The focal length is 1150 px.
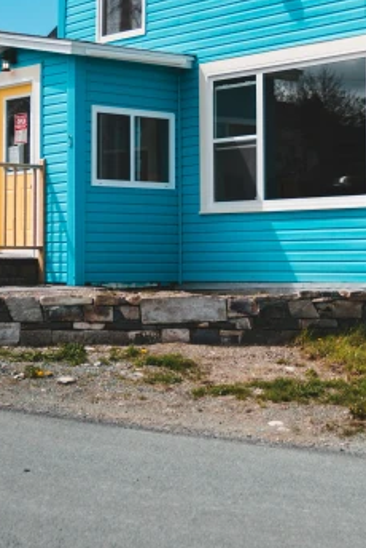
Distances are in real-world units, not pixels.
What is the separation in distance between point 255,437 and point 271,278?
6.39m

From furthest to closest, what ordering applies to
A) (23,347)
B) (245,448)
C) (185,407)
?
(23,347), (185,407), (245,448)

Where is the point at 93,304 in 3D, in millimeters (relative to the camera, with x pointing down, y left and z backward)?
(309, 926, -11802)

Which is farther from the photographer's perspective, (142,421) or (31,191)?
(31,191)

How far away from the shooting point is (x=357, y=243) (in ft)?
45.0

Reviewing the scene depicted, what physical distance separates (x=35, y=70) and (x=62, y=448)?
8.72 m

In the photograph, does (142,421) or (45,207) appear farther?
(45,207)

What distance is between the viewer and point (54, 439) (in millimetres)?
7701

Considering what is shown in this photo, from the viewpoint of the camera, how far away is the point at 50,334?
11.7m

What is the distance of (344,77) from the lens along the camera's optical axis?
547 inches

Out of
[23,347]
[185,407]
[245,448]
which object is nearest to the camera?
[245,448]

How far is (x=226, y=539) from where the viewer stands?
551 centimetres

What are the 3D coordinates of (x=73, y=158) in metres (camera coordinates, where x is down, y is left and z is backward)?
(-1.48, 1.39, -14.48)

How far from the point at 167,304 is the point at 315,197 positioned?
3.04 meters

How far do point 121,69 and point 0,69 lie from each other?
1.84 m

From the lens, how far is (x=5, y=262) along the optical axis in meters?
14.7

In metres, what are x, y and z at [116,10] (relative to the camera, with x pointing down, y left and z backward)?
(-3.98, 0.99, -17.01)

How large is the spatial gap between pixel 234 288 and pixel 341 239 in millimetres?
1694

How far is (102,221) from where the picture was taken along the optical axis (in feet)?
48.7

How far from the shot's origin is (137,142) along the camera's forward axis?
50.3 ft

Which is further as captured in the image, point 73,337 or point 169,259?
point 169,259

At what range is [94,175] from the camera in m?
14.8

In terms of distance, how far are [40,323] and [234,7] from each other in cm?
578
